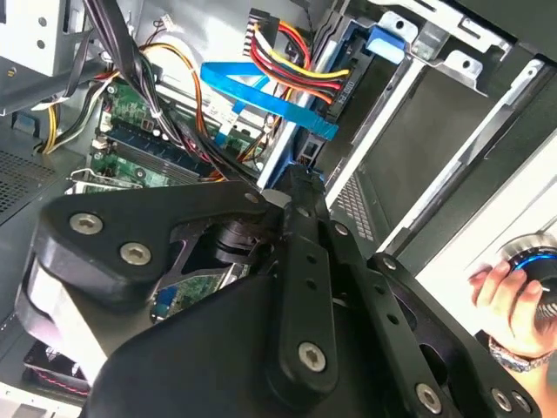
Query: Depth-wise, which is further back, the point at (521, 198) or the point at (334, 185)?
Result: the point at (521, 198)
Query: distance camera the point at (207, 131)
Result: 281 millimeters
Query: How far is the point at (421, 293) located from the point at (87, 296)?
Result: 93 millimeters
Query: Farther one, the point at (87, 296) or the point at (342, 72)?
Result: the point at (342, 72)
